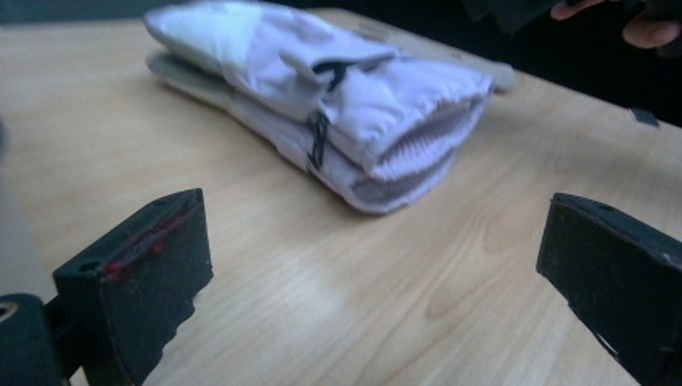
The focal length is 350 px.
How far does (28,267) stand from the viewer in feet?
0.460

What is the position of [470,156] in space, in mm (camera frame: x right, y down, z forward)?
(99, -28, 267)

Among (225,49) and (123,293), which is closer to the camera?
(123,293)

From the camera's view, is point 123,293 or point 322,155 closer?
point 123,293

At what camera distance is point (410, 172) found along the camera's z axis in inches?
7.58

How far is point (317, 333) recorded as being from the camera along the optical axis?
0.136m

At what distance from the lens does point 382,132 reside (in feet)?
0.519

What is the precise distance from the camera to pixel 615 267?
6.7 cm

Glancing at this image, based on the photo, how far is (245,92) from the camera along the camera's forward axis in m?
0.239

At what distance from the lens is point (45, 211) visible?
16.6cm

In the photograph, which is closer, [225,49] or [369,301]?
[369,301]

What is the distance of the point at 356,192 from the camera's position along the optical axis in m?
0.181

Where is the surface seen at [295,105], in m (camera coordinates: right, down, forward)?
(-0.027, -0.052, 0.204)

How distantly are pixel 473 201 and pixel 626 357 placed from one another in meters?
0.161

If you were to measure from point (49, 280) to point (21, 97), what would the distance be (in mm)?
189

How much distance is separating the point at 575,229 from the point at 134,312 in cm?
9.0

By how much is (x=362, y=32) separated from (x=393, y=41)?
5.1cm
